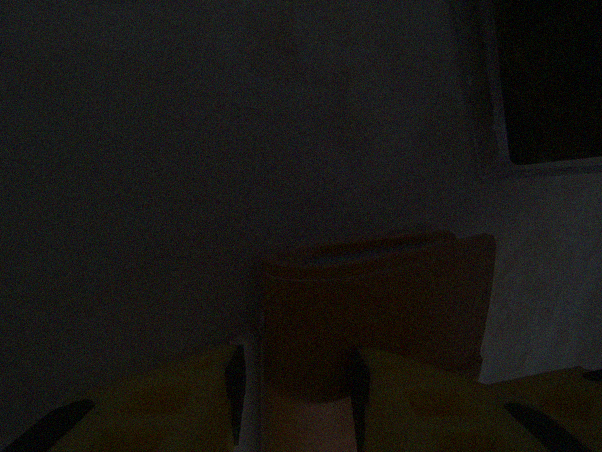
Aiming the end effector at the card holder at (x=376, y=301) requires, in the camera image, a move up.
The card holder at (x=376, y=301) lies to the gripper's right.
